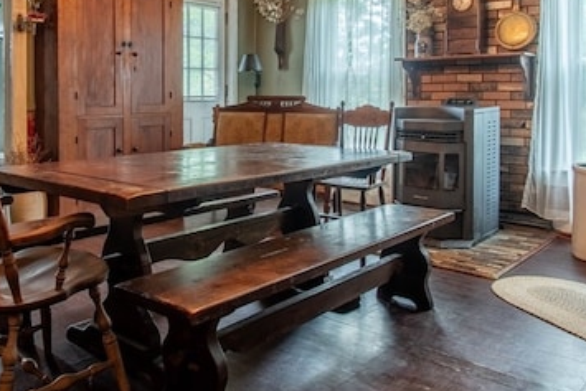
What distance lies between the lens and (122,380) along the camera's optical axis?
2066 mm

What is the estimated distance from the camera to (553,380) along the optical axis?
2406 mm

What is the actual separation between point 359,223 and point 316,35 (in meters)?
3.47

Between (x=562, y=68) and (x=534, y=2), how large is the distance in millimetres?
572

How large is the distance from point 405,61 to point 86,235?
3563 mm

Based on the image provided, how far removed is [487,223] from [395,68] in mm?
1695

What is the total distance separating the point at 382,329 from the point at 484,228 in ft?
6.64

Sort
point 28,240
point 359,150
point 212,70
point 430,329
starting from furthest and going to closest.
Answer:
point 212,70 > point 359,150 > point 430,329 > point 28,240

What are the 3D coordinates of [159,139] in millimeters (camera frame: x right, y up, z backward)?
(-1178, 495, -5071)

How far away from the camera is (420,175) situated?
4.58 meters

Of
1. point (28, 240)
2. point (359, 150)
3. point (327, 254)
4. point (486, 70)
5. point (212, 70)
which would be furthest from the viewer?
point (212, 70)

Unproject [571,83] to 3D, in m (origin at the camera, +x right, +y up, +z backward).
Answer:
(2.08, 0.86, -4.67)

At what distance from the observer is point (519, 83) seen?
16.1 ft

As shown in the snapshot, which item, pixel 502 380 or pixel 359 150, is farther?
pixel 359 150

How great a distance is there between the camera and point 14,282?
169cm

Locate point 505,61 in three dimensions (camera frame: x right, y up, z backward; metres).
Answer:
(1.68, 1.08, -4.87)

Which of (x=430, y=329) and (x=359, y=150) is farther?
(x=359, y=150)

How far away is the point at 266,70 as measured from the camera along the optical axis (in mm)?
6385

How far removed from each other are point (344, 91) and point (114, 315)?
3948 millimetres

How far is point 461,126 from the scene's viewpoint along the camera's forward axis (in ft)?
14.1

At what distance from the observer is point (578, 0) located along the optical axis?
4559mm

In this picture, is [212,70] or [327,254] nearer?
[327,254]

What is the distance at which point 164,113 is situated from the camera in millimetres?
5074
